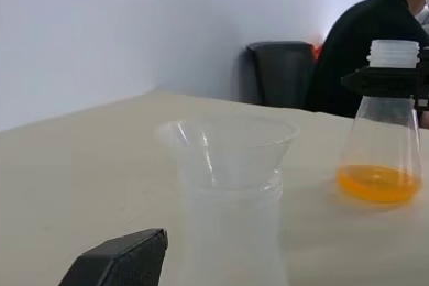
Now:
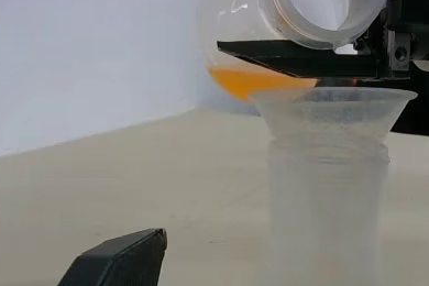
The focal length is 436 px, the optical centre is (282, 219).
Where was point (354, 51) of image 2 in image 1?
moved
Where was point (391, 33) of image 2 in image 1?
moved
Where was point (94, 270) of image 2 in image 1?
on the gripper
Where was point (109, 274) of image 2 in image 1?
on the gripper
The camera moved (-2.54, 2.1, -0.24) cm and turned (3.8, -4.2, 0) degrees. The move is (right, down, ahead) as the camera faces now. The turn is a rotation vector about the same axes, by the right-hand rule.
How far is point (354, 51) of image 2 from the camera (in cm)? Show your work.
Same point in image 1: it moved, so can't triangulate
Depth ≈ 20.2 cm
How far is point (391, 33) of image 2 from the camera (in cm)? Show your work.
Same point in image 1: it moved, so can't triangulate
Depth ≈ 19.1 cm
